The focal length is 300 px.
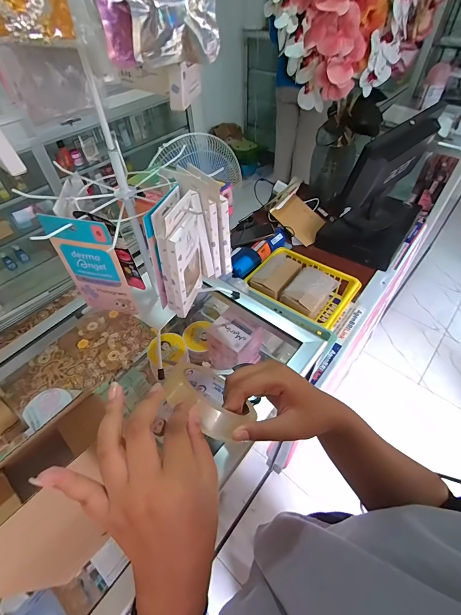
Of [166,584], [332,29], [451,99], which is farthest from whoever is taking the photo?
[451,99]

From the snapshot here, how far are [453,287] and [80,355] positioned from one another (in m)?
2.19

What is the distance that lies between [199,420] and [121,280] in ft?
0.64

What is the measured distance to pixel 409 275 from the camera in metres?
1.80

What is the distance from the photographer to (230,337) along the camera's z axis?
533 mm

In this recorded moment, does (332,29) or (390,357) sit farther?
(390,357)

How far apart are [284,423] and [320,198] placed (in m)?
0.98

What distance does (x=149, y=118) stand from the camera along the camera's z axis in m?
2.13

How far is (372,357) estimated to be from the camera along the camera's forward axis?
155.5 centimetres

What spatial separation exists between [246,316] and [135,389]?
26.0 cm

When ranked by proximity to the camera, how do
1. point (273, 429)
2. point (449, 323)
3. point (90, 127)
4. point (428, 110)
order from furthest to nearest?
point (449, 323) > point (90, 127) > point (428, 110) > point (273, 429)

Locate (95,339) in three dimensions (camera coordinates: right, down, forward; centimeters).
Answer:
(-74.7, 17.8, 165.3)

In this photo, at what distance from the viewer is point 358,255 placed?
896 mm

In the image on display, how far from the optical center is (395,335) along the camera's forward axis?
63.57 inches

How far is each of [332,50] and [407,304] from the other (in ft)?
4.51

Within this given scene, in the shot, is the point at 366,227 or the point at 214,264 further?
the point at 366,227

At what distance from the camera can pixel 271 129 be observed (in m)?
2.50

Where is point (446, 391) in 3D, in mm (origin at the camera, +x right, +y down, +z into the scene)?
(1034, 404, 1430)

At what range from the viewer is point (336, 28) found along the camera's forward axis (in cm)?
70.4

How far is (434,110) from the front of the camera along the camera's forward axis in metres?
0.81

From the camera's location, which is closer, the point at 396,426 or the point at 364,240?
the point at 364,240

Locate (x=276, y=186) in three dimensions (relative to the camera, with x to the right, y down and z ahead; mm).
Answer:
(176, -461, 1137)

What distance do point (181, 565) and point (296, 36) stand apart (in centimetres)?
111.7
